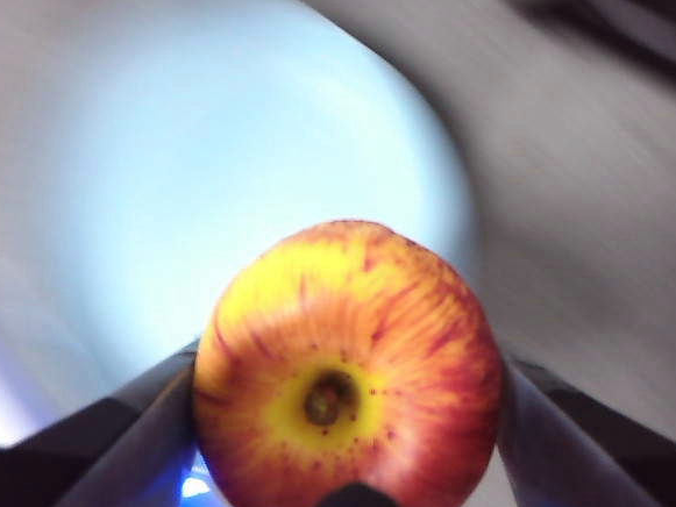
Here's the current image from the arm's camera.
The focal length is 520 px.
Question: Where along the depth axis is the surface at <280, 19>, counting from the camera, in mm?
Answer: Somewhere near 231 mm.

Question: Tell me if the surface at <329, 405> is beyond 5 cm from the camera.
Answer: yes

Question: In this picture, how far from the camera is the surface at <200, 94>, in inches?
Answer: Close to 10.0 in.

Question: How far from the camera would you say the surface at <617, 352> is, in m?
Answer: 0.202 m from the camera.

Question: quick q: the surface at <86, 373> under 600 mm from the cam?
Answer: yes

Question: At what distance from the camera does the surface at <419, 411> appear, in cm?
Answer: Estimated at 10.1 cm.

